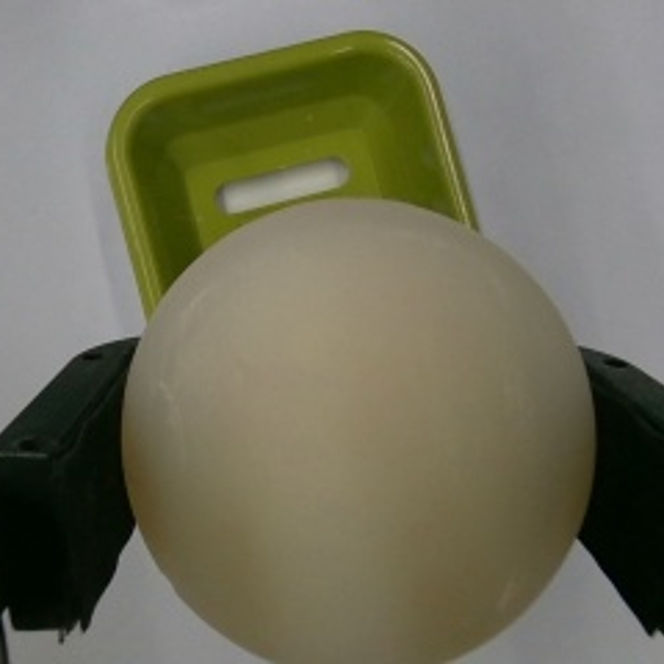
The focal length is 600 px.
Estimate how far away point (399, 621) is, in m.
0.073
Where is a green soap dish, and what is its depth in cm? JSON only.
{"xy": [286, 136], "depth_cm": 18.6}
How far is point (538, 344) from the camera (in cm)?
7.7
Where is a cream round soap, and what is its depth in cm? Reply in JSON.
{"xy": [361, 427], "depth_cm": 7.2}
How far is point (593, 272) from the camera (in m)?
0.201
